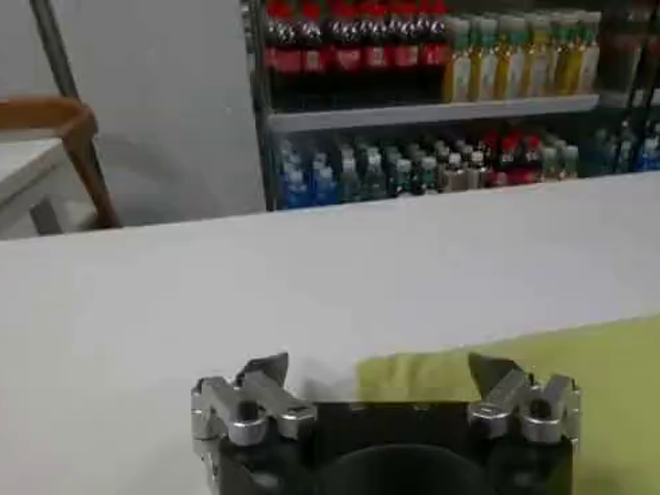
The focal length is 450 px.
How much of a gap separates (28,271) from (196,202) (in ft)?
4.790

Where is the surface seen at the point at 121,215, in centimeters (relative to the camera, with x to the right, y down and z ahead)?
(-80.8, -12.3, 176.9)

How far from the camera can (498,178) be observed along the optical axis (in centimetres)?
124.1

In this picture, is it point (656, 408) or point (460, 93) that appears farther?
point (460, 93)

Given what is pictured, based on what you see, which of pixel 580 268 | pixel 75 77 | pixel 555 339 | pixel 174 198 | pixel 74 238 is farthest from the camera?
pixel 174 198

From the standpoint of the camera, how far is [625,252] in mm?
329

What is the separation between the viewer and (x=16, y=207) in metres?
0.619

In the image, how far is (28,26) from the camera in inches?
56.83

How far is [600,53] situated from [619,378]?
1.252m

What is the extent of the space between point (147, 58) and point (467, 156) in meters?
1.105

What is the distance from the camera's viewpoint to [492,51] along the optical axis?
1.106 meters

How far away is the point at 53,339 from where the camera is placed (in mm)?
281

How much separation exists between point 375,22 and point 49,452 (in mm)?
1079

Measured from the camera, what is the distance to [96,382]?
0.807 ft

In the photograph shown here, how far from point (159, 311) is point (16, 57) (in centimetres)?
161.4

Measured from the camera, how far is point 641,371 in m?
0.223

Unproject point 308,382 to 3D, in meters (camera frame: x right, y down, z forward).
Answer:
(-0.011, 0.072, 0.236)

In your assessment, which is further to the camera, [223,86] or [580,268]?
[223,86]

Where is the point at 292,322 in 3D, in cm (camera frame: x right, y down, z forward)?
(-2.3, 4.7, 28.2)

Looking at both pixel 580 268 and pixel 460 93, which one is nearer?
pixel 580 268

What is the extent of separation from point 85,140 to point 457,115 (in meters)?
0.947

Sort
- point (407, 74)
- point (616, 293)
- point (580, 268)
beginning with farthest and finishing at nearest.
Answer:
point (407, 74), point (580, 268), point (616, 293)

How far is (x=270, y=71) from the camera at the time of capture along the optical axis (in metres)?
1.111
